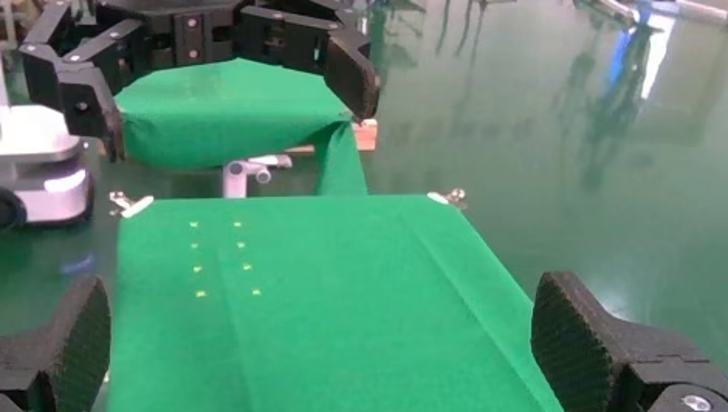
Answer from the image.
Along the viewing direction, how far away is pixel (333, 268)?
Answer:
0.988 metres
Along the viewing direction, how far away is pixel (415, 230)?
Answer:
1.111 metres
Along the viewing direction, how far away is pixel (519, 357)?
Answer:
0.853 metres
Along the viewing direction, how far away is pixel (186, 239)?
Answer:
1.017 metres
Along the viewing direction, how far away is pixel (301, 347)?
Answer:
0.823 metres
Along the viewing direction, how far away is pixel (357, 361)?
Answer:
0.812 metres
